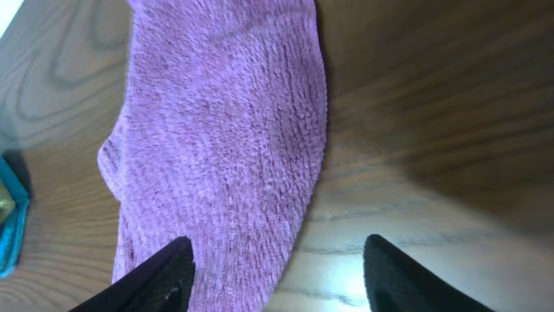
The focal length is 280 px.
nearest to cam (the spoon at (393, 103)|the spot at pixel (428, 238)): not in this picture
orchid cloth position in the image: (220, 130)
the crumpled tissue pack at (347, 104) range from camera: not visible
